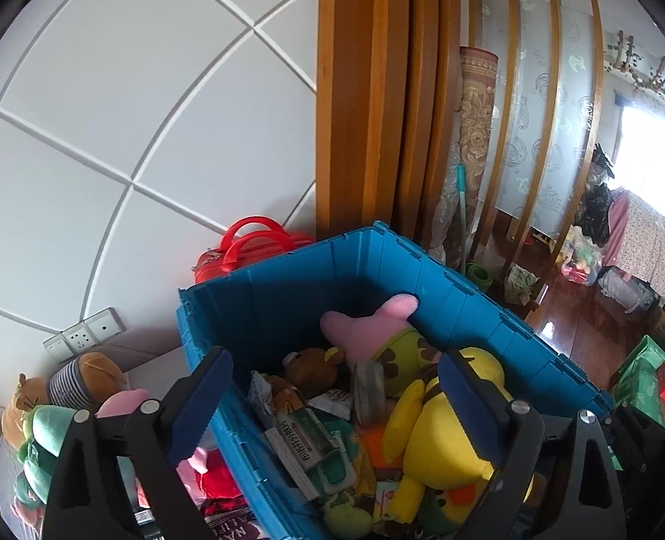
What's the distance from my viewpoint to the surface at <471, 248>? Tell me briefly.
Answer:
Looks like 133 centimeters.
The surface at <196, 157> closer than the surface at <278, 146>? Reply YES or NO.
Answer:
YES.
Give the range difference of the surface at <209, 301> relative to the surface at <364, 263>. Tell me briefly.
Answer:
Approximately -17 centimeters.
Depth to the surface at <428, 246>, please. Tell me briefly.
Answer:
Depth: 105 centimeters.
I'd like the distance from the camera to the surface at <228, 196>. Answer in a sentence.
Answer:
The surface at <228, 196> sits about 60 centimeters away.
